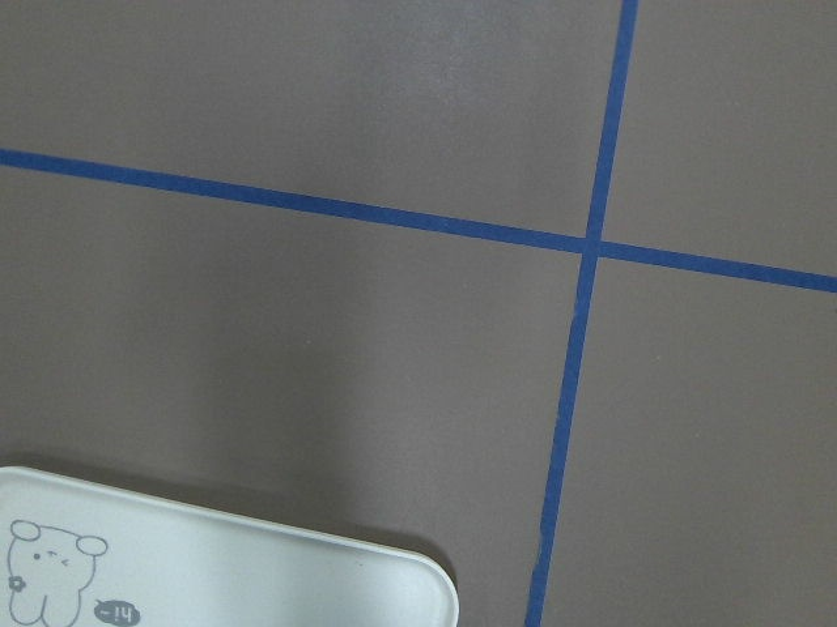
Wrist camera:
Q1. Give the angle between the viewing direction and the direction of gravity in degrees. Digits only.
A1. 2

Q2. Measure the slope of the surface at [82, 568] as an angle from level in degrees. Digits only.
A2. 1

